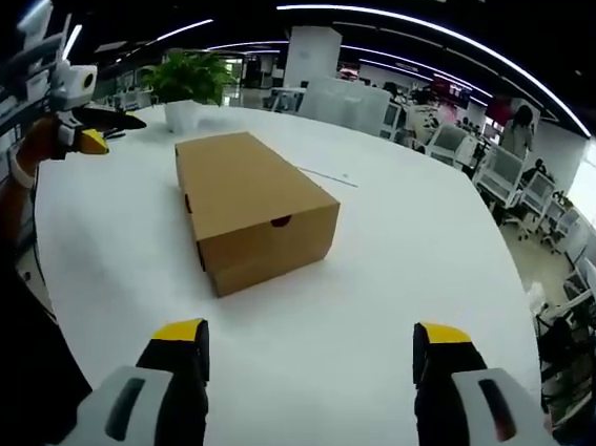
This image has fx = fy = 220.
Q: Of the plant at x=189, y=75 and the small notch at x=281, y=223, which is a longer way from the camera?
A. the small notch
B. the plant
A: B
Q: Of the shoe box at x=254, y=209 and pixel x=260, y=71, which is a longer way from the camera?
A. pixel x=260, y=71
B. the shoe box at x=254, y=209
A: A
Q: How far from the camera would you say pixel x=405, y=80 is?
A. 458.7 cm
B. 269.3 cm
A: A
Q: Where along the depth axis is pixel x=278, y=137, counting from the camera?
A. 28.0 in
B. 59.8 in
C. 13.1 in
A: A
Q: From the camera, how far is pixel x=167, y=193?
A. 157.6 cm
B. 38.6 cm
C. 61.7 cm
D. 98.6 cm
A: B
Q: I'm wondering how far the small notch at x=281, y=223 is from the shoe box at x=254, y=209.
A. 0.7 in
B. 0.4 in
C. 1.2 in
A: C
